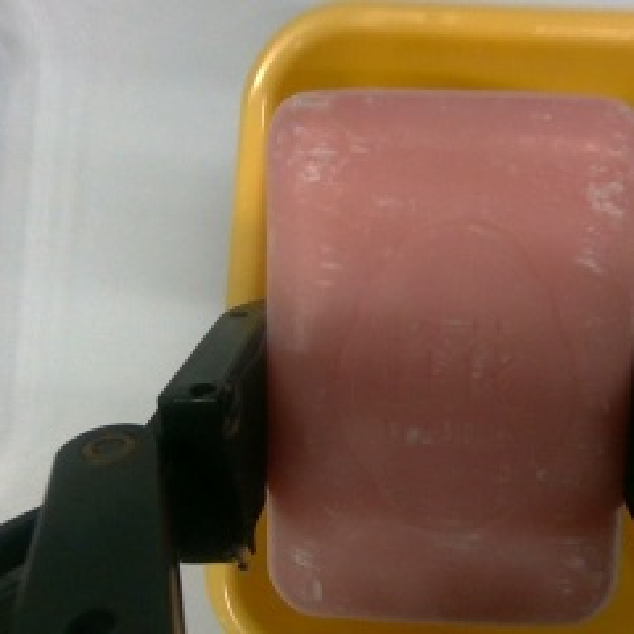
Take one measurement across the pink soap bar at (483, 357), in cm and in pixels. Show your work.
True size ~ 4.5 cm
Edge pixels: (268, 357), (632, 357)
Apparent size = 632 - 268 = 364 px
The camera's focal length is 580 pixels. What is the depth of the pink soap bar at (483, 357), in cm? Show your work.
Depth = focal length * true size / apparent size = 580 * 4.5 / 364 = 7.2 cm
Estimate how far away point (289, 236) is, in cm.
6.7
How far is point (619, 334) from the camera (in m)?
0.068
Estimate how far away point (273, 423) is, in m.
0.075
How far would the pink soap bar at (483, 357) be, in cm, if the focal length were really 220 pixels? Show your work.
Depth = focal length * true size / apparent size = 220 * 4.5 / 364 = 2.7 cm
